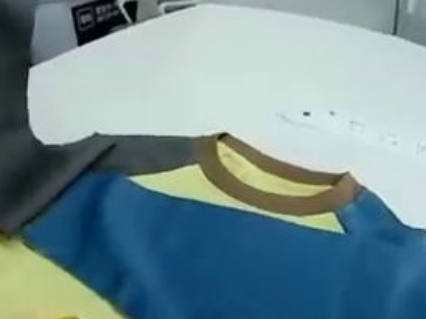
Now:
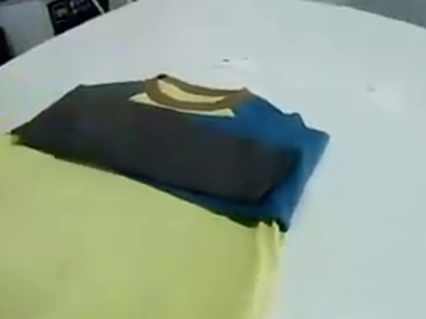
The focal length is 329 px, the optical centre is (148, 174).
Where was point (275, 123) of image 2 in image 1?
[403, 251]
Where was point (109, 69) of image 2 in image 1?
[141, 109]
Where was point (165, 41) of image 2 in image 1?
[217, 71]
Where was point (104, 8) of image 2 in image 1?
[132, 18]
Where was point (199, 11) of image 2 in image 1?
[252, 33]
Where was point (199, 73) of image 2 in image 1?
[275, 134]
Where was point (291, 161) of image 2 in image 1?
out of view
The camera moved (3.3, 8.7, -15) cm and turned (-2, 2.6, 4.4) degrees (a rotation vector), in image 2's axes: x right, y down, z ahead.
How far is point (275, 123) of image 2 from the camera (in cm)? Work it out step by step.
In image 1: (403, 251)
Lens distortion: too large to triangulate
Depth ≈ 33.3 cm
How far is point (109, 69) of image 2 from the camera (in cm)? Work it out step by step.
In image 1: (141, 109)
Lens distortion: too large to triangulate
Depth ≈ 52.4 cm
